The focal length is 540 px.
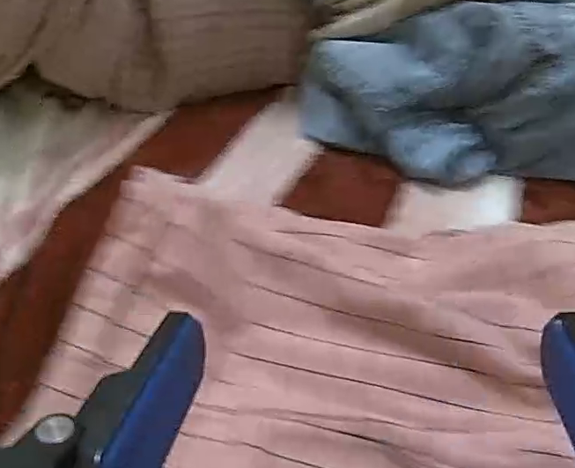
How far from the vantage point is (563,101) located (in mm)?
329

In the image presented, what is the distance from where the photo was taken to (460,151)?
358 mm

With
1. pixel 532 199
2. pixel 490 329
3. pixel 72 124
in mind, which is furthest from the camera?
pixel 72 124

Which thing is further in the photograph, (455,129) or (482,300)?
(455,129)

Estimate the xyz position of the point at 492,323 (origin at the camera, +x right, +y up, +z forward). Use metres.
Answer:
(0.085, -0.039, 0.213)

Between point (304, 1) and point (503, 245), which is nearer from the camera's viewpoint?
point (503, 245)

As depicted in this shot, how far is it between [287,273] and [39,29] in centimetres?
26.4

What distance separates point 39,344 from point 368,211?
0.216m

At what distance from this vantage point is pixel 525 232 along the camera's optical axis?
0.244 meters

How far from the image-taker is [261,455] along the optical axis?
182 millimetres

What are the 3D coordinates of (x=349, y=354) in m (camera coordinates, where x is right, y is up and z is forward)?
(0.024, -0.049, 0.216)

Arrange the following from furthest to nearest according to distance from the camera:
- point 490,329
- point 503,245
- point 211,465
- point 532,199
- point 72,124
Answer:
point 72,124
point 532,199
point 503,245
point 490,329
point 211,465

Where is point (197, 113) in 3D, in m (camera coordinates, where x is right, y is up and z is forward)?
(-0.075, 0.096, 0.428)

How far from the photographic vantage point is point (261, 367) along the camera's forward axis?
217 mm

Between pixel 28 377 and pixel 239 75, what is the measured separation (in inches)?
11.09

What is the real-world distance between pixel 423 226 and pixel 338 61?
13.4 cm

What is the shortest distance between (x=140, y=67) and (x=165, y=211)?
21.8cm

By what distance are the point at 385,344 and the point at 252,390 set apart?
57 millimetres

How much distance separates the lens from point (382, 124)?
14.44 inches

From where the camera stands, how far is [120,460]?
0.078 meters

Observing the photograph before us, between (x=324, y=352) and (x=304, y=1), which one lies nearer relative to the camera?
(x=324, y=352)

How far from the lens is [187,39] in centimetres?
38.8

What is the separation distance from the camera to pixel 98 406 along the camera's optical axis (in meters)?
0.088
